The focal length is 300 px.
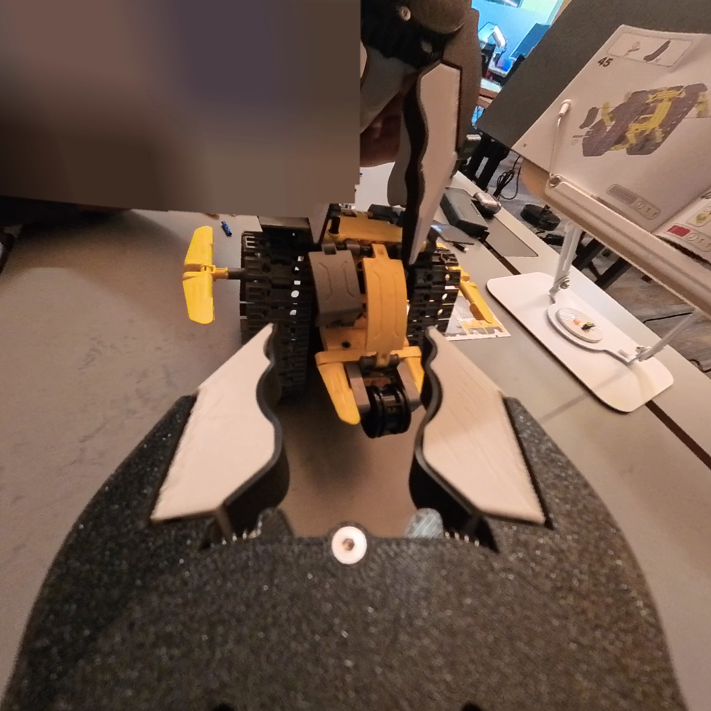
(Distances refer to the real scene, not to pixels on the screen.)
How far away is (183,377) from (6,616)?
0.448 feet

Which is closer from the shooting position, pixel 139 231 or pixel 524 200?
pixel 139 231

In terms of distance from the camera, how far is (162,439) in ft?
0.250

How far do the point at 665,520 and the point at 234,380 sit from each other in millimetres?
357

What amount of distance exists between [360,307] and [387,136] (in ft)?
0.434

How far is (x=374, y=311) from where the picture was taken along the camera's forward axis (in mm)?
157

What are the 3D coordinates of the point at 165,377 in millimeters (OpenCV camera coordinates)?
(-139, 16, 219)

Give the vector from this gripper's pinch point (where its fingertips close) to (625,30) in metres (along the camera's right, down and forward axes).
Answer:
(0.263, -0.302, 0.138)

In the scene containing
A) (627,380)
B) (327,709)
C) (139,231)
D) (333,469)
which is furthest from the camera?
(627,380)

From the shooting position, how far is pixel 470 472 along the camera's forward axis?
0.225ft

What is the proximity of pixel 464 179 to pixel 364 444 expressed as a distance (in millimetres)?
748

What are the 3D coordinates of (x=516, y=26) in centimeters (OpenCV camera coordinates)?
(242.8, -494.8, 449.1)

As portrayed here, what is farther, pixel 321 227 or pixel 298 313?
pixel 298 313

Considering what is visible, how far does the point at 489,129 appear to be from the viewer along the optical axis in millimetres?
383

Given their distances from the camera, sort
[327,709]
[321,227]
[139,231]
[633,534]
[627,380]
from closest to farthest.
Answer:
[327,709], [321,227], [633,534], [139,231], [627,380]

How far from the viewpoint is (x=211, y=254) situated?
0.176 meters

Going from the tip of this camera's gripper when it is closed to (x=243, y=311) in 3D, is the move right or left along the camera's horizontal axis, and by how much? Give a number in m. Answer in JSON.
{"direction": "left", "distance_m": 0.068}

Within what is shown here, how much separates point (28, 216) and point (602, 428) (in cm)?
56.8

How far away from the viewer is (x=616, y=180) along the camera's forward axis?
0.903 feet

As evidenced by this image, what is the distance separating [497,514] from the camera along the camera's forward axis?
0.061m

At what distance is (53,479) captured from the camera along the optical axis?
16.5 centimetres

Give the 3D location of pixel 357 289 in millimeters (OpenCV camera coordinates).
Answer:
(1, -35, 156)

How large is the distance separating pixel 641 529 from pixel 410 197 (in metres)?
0.307

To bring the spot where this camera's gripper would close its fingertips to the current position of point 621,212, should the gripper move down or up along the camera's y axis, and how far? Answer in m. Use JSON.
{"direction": "up", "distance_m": 0.116}

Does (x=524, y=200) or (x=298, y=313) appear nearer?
(x=298, y=313)

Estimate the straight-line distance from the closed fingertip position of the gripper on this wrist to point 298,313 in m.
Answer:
0.039

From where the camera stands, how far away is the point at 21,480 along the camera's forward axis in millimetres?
161
